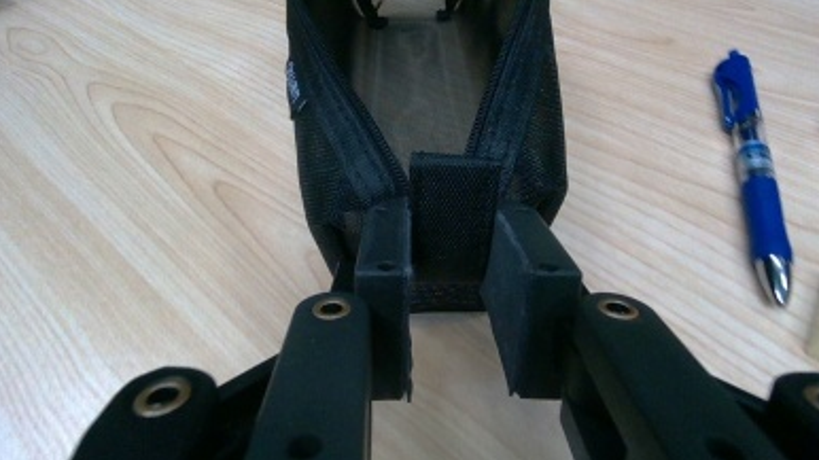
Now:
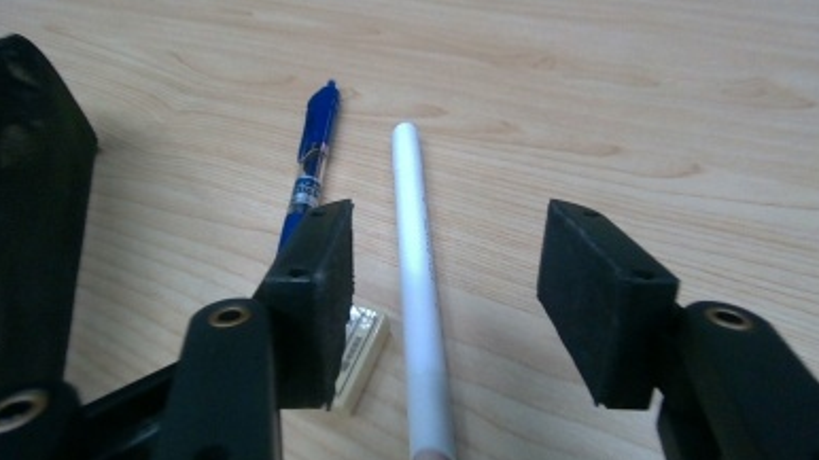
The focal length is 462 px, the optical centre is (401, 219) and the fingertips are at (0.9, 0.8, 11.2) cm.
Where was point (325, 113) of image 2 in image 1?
[748, 82]
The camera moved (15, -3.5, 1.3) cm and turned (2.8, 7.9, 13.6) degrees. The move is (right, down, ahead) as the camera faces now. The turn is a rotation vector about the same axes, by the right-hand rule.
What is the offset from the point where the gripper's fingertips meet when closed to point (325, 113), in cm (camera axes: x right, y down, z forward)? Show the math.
Same point in image 1: (748, 82)
Lens distortion: small
With the camera's turn undone = (748, 82) rotated by (-2.8, -7.9, -13.6) degrees = (619, 53)
Parallax in x = 619 - 325 = 294 px
Pixels from centre = 619 - 401 = 218 px
Depth = (focal length * move right - pixels from centre * move ahead) / parallax = (462 * 15 - 218 * 1.3) / 294 = (6930 - 283.4) / 294 = 6646.6 / 294 = 22.6 cm
Right of the camera = (x - centre x) * depth / focal length = (325 - 401) * 22.6 / 462 = -3.7 cm
Down from the camera = (y - centre y) * depth / focal length = (113 - 219) * 22.6 / 462 = -5.2 cm
Offset = (right, down, depth) - fingertips = (-3.7, -5.2, 22.6) - (0.9, 0.8, 11.2) = (-4.6, -6.0, 11.4) cm
Between the fingers? no
